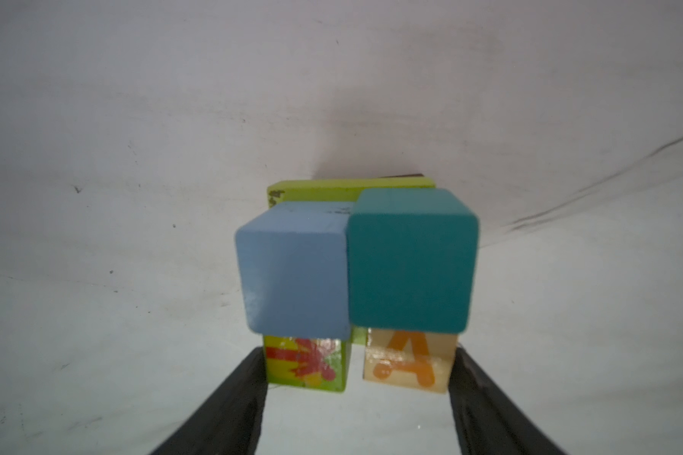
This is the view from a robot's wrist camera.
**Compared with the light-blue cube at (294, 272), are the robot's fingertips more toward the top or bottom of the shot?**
bottom

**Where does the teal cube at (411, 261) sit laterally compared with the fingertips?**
right by 0.5 inches

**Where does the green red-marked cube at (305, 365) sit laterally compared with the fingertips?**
left by 0.7 inches

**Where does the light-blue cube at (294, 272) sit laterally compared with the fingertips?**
left by 0.6 inches

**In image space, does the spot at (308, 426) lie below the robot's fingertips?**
yes

